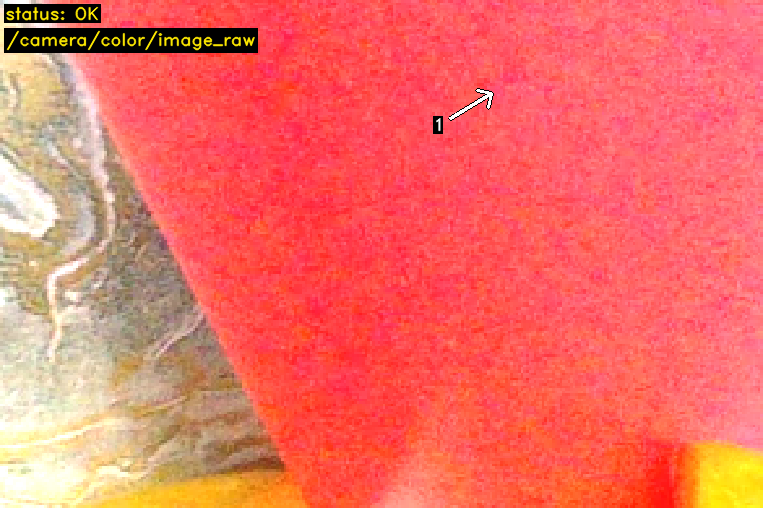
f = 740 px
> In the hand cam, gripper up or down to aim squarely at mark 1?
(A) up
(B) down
A
